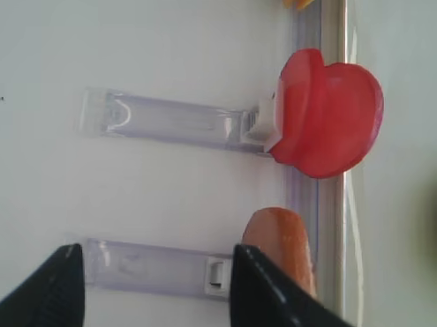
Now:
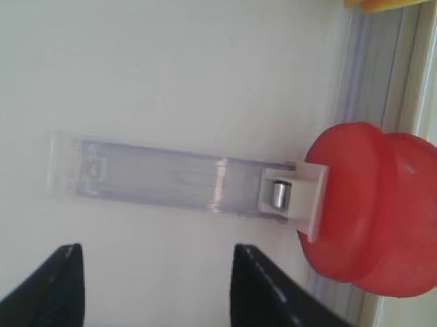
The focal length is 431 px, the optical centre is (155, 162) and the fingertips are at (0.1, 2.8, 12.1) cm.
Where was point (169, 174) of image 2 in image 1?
[172, 119]
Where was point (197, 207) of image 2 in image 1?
[194, 143]
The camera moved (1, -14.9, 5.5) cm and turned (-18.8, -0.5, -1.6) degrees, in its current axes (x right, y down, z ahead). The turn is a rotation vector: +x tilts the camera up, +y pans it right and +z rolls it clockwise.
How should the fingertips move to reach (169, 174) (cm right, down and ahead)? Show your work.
Match in image 1: (172, 119)
Lens distortion: small
Corrected for the turn = (172, 119) rotated by (18.8, 0.5, 1.6) degrees = (181, -34)
Parallax in y = -34 - 174 = -208 px
Pixels from centre = -34 - 162 = -196 px
Depth = (focal length × move down - pixels from centre × move ahead) / parallax = (431 × (-14.9) - (-196) × 5.5) / (-208) = (-6421.9 - (-1078)) / (-208) = -5343.9 / (-208) = 25.7 cm
Right of the camera = (x - centre x) × depth / focal length = (169 - 155) × 25.7 / 431 = 0.8 cm
Down from the camera = (y - centre y) × depth / focal length = (174 - 162) × 25.7 / 431 = 0.7 cm
Offset = (right, down, depth) - fingertips = (0.8, 0.7, 25.7) - (0.1, 2.8, 12.1) = (0.7, -2.1, 13.6) cm
Would closing now pinch that exact spot? no
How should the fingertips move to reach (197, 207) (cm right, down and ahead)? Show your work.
Match in image 1: (194, 143)
Lens distortion: small
Corrected for the turn = (194, 143) rotated by (18.8, 0.5, 1.6) degrees = (203, -5)
Parallax in y = -5 - 207 = -212 px
Pixels from centre = -5 - 162 = -167 px
Depth = (focal length × move down - pixels from centre × move ahead) / parallax = (431 × (-14.9) - (-167) × 5.5) / (-212) = (-6421.9 - (-918.5)) / (-212) = -5503.4 / (-212) = 26.0 cm
Right of the camera = (x - centre x) × depth / focal length = (197 - 155) × 26.0 / 431 = 2.5 cm
Down from the camera = (y - centre y) × depth / focal length = (207 - 162) × 26.0 / 431 = 2.7 cm
Offset = (right, down, depth) - fingertips = (2.5, 2.7, 26.0) - (0.1, 2.8, 12.1) = (2.4, -0.1, 13.9) cm
Would closing now pinch that exact spot? no
